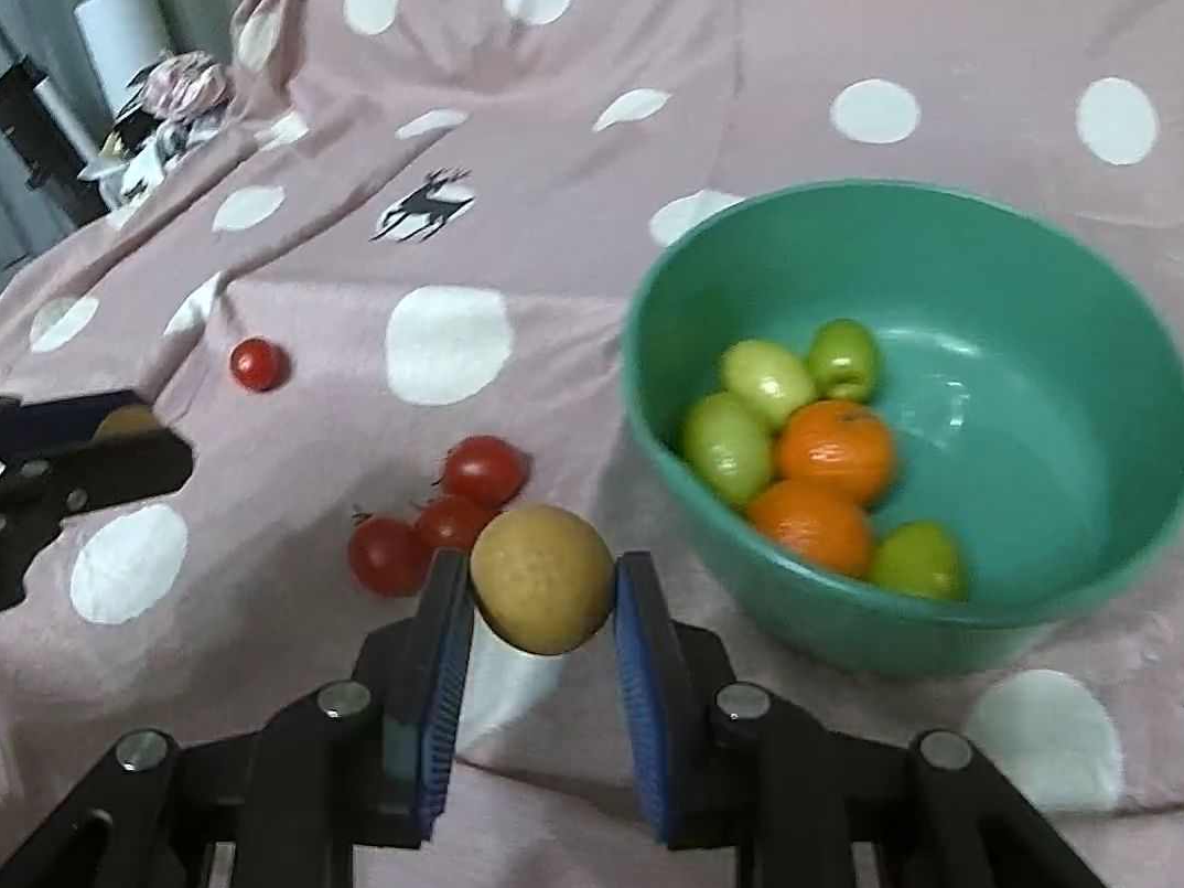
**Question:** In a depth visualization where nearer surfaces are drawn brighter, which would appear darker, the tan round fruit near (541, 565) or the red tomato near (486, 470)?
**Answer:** the red tomato

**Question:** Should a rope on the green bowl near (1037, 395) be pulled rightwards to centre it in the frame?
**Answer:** no

